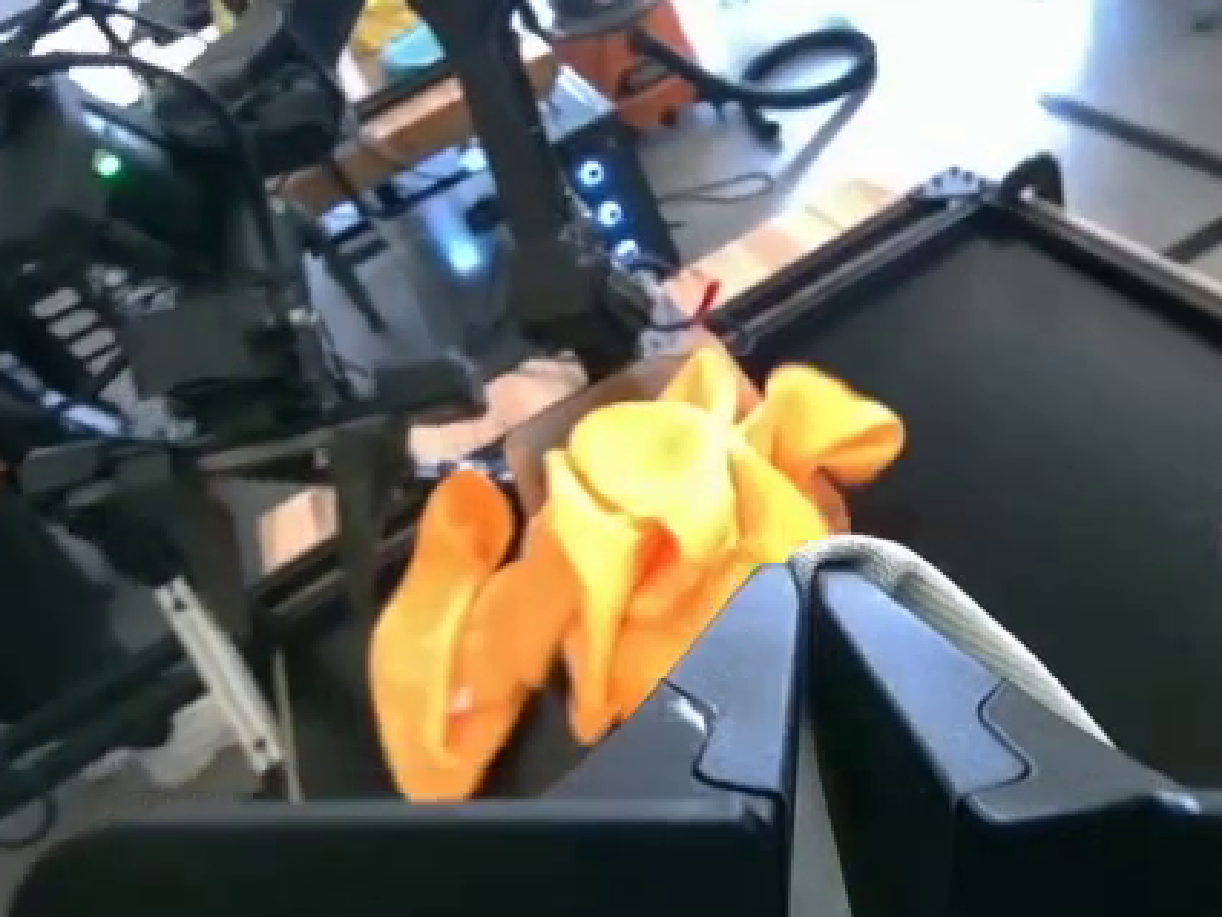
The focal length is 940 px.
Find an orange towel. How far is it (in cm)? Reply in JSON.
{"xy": [688, 501], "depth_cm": 57.2}
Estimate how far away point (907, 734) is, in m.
0.070
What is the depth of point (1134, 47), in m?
2.645
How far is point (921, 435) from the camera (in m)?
0.702
